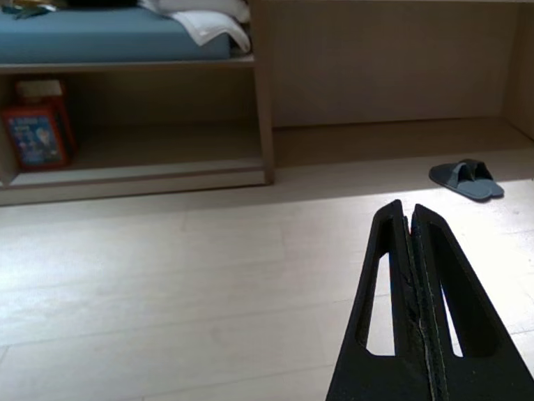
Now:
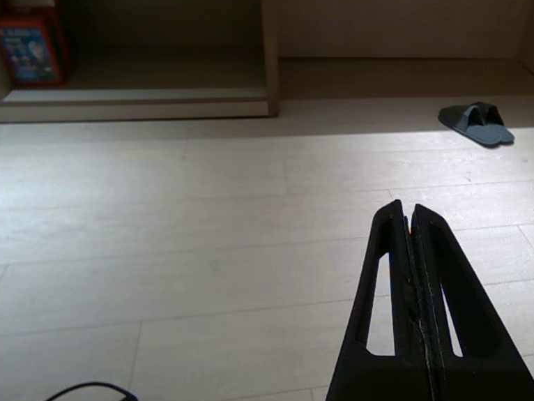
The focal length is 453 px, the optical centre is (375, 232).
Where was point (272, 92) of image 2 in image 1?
[268, 161]
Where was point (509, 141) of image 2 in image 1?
[500, 195]
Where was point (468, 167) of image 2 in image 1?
[461, 222]
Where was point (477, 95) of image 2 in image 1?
[465, 152]
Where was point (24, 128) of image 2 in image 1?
[28, 209]
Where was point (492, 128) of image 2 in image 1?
[482, 183]
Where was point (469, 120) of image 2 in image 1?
[459, 177]
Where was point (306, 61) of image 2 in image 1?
[299, 129]
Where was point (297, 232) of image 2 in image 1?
[296, 296]
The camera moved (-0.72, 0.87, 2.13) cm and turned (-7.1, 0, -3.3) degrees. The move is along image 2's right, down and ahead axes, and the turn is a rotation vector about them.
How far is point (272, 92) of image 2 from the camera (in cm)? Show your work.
Match in image 1: (268, 161)
Lens distortion: small
Corrected for the turn = (268, 161) rotated by (7.1, 0, 3.3) degrees = (271, 96)
Disparity in y = 96 - 92 = 4 px, too small to triangulate
Estimated depth ≈ 149.3 cm
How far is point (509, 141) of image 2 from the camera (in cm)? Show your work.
Match in image 1: (500, 195)
Lens distortion: small
Corrected for the turn = (500, 195) rotated by (7.1, 0, 3.3) degrees = (506, 145)
Disparity in y = 145 - 141 = 4 px, too small to triangulate
Estimated depth ≈ 156.7 cm
